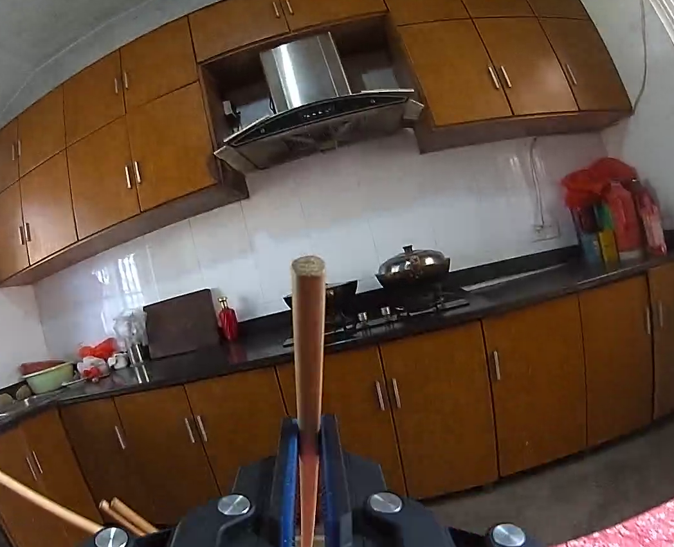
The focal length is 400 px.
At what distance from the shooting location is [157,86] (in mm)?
1592

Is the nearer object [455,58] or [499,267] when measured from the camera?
[455,58]

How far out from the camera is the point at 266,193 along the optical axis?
6.369 ft

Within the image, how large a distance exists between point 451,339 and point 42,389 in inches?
82.38

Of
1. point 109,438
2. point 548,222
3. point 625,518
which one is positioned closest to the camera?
point 625,518

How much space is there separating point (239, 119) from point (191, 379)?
1311mm

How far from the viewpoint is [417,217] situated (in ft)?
6.177

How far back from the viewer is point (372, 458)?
1356 millimetres

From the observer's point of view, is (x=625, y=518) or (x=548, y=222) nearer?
(x=625, y=518)

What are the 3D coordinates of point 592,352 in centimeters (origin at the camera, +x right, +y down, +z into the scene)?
(99.1, 26.6, 128.0)

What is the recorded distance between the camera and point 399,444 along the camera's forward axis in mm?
1347

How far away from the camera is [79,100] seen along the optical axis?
162.7 cm

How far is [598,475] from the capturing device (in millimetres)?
1155

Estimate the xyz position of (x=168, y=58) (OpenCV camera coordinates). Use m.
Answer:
(-0.770, -1.065, 1.585)

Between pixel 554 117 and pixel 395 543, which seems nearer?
pixel 395 543

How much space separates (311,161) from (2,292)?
199.3 cm

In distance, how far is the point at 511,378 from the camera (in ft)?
4.295

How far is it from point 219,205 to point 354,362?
3.559 feet

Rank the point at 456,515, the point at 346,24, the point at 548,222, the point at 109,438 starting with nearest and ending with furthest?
1. the point at 456,515
2. the point at 109,438
3. the point at 346,24
4. the point at 548,222

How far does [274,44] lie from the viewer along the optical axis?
1607 mm

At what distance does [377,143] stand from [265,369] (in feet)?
3.973

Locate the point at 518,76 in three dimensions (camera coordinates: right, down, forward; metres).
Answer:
(0.809, -0.896, 1.482)

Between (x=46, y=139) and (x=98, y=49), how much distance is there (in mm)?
587
